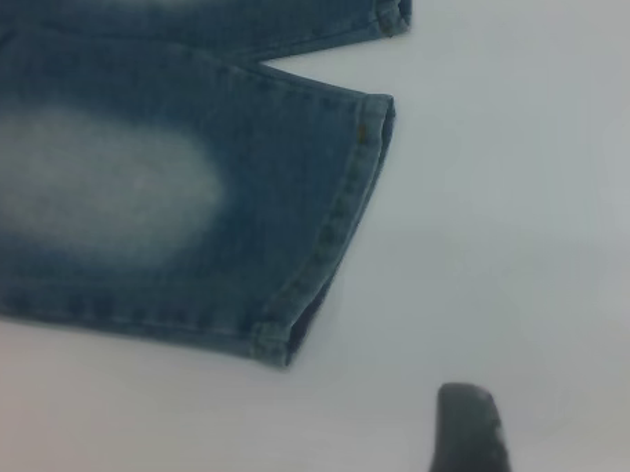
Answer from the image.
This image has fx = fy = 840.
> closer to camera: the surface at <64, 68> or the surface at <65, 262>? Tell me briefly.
That's the surface at <65, 262>.
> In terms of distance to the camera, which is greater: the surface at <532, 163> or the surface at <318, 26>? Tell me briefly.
The more distant is the surface at <318, 26>.
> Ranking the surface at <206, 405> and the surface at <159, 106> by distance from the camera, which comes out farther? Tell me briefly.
That's the surface at <159, 106>.
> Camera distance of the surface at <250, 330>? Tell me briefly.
Around 17.9 inches.
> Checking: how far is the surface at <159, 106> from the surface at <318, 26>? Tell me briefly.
Around 4.7 inches, point to point.
